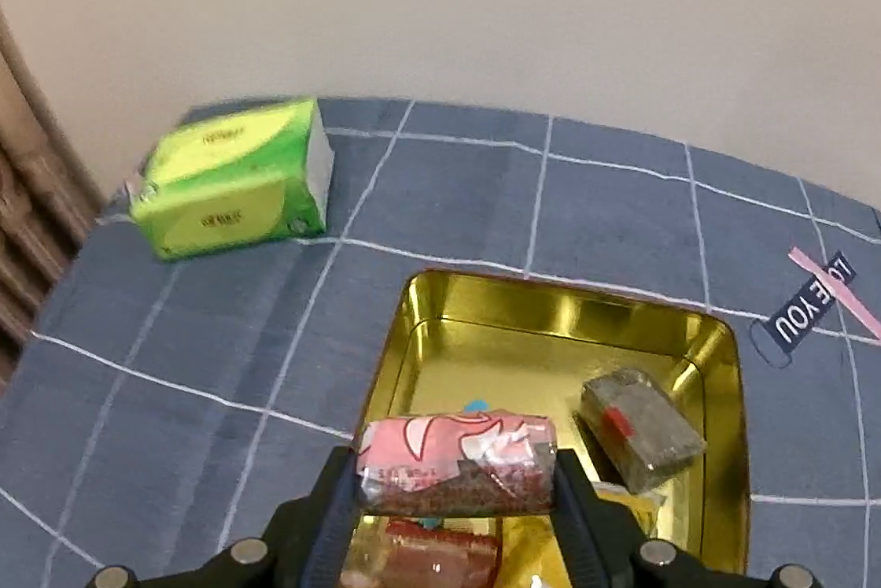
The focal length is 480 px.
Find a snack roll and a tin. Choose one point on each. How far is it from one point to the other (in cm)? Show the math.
Snack roll: at (458, 461), depth ≈ 10.8 cm
Tin: at (737, 416), depth ≈ 20.0 cm
Difference in the image plane ≈ 13.6 cm
Depth difference = 20.0 − 10.8 = 9.2 cm
Distance = √(difference in the image plane² + depth difference²) = √(13.6² + 9.2²) = 16.4 cm
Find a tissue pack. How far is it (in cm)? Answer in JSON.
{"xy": [237, 180], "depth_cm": 27.4}
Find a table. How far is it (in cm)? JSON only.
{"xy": [163, 385], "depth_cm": 26.5}
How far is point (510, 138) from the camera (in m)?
0.376
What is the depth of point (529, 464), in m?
0.107
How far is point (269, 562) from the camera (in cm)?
7.0
